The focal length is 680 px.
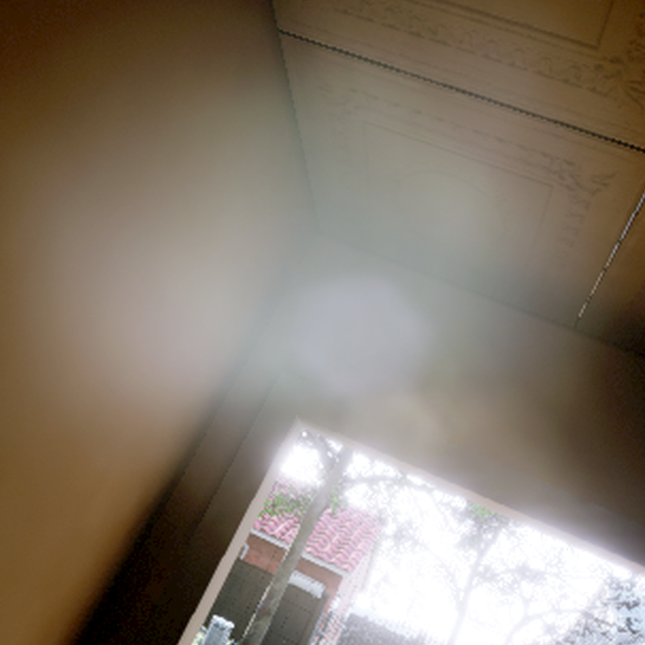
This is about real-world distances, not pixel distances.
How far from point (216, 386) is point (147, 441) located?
358 millimetres

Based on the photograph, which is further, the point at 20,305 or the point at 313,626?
the point at 313,626

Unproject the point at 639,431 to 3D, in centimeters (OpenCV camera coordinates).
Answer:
(106, 36, 215)

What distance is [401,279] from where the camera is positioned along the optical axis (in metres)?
2.50

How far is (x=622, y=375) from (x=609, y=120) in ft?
3.36

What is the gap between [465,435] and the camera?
2.22 meters

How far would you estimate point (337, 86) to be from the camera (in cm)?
189

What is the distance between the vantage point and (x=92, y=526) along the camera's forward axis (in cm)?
185

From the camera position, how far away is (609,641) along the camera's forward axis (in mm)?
25648

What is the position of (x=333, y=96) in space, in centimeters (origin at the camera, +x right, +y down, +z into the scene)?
(4, -60, 194)

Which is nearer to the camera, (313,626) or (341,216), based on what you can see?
(341,216)

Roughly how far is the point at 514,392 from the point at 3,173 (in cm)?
166

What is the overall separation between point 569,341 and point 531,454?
1.43 feet

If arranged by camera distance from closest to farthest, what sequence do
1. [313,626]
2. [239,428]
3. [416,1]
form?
[416,1], [239,428], [313,626]

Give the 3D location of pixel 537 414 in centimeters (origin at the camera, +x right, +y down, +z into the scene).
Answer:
(73, 31, 222)

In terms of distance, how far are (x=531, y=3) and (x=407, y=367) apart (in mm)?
1240

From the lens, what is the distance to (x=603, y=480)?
210 centimetres

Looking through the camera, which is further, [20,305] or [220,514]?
[220,514]

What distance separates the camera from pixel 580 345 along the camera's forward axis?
230 centimetres

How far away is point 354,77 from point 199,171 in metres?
0.47

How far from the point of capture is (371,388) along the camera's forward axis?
2.33 metres

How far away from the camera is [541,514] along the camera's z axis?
81.2 inches

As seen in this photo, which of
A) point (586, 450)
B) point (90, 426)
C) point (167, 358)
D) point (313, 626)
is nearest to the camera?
point (90, 426)
